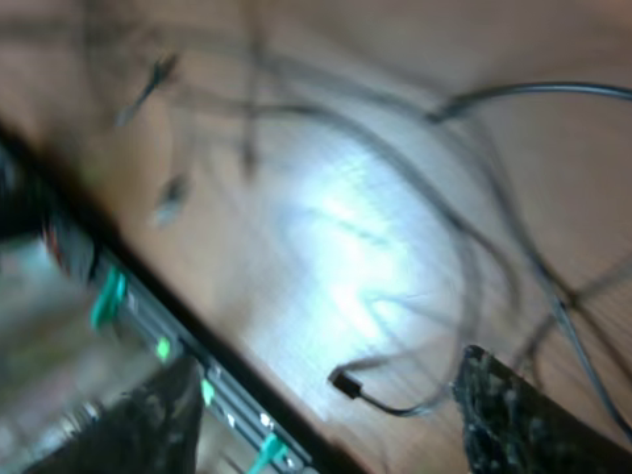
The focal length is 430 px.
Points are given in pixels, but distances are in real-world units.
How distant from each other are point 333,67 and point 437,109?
0.078 meters

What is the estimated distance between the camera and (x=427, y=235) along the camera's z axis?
296 mm

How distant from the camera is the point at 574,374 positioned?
276 millimetres

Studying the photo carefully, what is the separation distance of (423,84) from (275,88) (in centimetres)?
11.0

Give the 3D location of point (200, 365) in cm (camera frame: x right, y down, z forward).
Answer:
(-11.6, 12.9, 43.0)

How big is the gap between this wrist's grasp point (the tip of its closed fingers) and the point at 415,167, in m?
0.217

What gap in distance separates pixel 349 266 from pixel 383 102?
0.409 ft

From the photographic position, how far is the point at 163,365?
0.460 m

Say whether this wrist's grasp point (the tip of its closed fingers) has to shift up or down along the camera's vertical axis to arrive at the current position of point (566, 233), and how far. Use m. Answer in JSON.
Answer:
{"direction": "up", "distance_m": 0.036}

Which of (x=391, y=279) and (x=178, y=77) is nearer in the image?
(x=391, y=279)

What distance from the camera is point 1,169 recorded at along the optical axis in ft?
1.555

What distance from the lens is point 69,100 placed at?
1.418 ft

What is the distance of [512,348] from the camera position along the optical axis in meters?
0.291

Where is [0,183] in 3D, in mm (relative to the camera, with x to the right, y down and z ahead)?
(-356, -60, 481)

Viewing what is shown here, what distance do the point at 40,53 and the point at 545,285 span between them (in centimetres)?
50.5

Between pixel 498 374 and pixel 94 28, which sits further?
pixel 94 28

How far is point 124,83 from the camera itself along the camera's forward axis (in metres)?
0.388

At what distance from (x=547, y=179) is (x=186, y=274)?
12.87 inches

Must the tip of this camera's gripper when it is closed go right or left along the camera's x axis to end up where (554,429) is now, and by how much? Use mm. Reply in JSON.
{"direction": "right", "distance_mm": 33}

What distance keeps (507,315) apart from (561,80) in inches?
5.86

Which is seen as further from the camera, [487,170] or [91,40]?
[91,40]

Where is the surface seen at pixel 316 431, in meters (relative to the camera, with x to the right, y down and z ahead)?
(0.001, 0.185, 0.406)

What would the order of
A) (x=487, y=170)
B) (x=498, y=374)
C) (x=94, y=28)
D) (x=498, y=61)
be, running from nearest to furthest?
(x=498, y=374) → (x=498, y=61) → (x=487, y=170) → (x=94, y=28)

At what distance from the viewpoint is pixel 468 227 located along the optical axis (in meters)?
0.281

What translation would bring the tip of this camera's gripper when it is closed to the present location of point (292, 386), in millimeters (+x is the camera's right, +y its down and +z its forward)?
(-22, 106, 307)

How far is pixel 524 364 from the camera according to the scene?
29.0 centimetres

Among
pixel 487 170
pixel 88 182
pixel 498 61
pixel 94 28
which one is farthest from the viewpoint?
pixel 88 182
